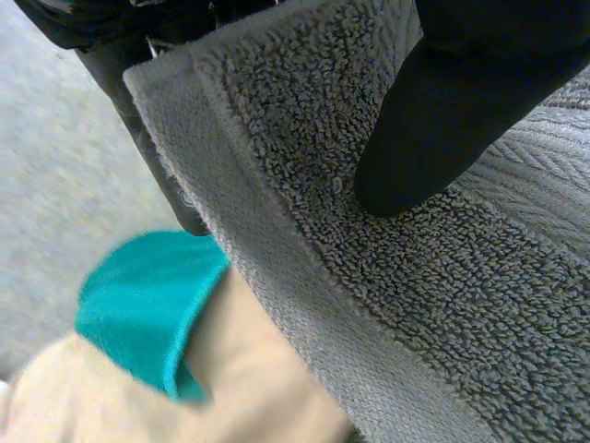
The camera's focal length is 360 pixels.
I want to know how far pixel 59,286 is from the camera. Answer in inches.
Close to 21.6 inches.
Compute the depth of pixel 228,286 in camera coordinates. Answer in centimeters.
Its depth is about 24.6 centimeters.
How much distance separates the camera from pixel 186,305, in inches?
Roughly 9.0 inches.
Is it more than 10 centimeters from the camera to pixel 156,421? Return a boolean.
True
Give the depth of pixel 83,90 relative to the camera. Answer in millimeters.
It's 518 millimeters away.
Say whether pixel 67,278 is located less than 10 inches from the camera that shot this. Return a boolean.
False
